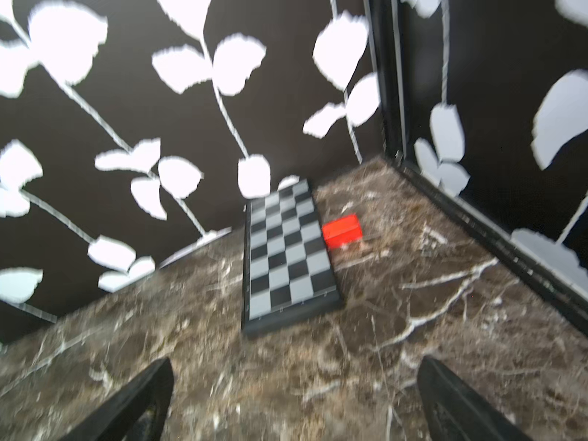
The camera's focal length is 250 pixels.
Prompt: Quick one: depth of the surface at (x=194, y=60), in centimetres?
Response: 40.1 cm.

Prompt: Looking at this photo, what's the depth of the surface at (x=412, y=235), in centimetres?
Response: 37.0 cm.

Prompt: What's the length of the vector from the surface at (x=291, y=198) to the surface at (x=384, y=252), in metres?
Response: 0.205 m.

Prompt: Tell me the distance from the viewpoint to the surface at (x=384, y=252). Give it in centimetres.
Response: 36.8 cm.

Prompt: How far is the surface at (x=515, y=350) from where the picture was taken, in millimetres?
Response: 241 mm.

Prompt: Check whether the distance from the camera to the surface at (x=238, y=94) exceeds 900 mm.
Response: No.

